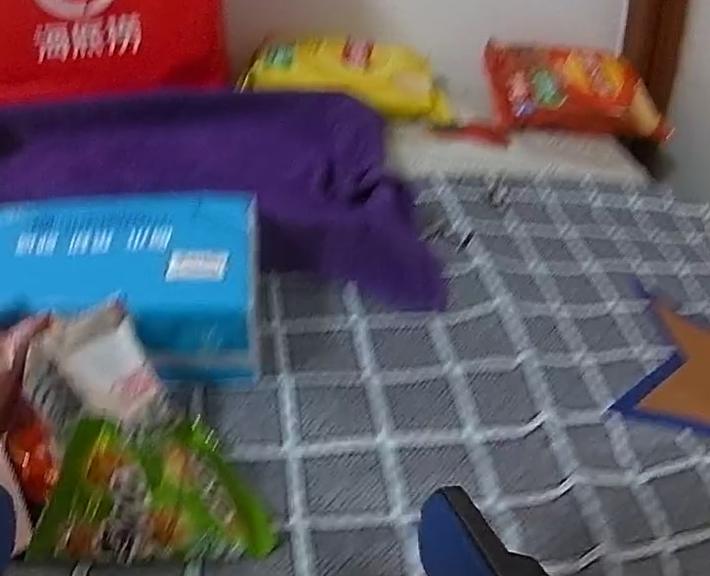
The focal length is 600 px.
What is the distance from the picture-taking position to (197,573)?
7.84 inches

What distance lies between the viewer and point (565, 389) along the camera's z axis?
295 millimetres

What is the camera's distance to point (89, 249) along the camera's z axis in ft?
0.851

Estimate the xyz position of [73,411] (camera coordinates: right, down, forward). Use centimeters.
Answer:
(-10.7, 4.7, 20.9)

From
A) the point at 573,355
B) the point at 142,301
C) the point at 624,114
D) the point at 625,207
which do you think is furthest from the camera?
the point at 624,114

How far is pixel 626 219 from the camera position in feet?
1.427

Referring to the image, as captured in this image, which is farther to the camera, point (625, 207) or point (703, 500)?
point (625, 207)

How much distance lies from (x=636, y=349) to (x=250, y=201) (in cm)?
23.3

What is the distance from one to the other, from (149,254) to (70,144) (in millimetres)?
265

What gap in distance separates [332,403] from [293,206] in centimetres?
15.8

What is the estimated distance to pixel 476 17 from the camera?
0.597 meters

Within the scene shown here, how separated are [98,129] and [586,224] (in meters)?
0.399

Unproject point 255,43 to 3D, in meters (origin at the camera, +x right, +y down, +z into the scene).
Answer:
(-0.092, -0.253, 0.580)

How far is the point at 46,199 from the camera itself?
39.1cm

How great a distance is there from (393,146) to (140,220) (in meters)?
0.264

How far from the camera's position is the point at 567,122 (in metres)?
0.552

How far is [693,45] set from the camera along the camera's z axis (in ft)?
1.819

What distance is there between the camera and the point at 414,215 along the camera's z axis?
1.314ft

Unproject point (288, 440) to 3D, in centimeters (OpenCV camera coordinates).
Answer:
(-2.8, 6.7, 26.0)

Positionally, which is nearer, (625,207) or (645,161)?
(625,207)

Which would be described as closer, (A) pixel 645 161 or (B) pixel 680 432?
(B) pixel 680 432

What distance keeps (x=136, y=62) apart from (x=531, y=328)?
1.221ft

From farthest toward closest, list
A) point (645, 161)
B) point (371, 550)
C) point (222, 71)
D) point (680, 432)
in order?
point (645, 161) > point (222, 71) > point (680, 432) > point (371, 550)
